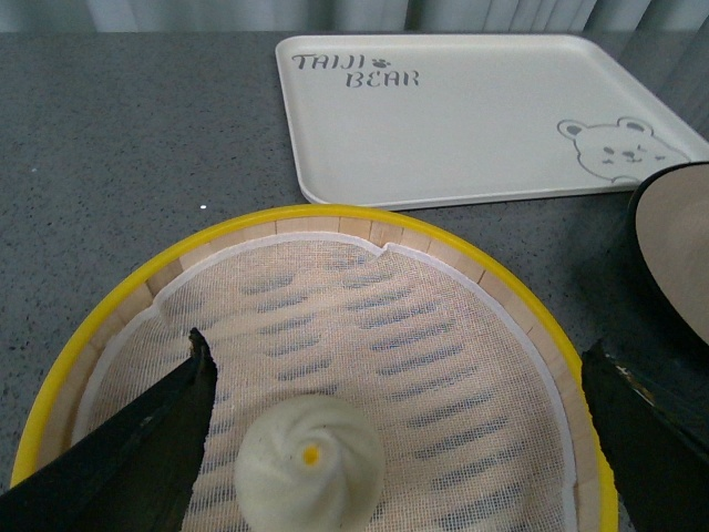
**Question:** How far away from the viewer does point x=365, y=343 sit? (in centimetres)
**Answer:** 23.0 cm

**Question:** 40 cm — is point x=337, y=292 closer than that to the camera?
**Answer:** Yes

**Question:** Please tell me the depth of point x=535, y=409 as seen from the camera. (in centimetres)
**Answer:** 20.7 cm

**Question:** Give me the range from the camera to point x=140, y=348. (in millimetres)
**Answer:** 206 mm

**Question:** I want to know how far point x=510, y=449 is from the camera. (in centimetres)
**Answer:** 20.0 cm

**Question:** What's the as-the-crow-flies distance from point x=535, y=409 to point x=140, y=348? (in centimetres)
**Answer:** 18.8 cm

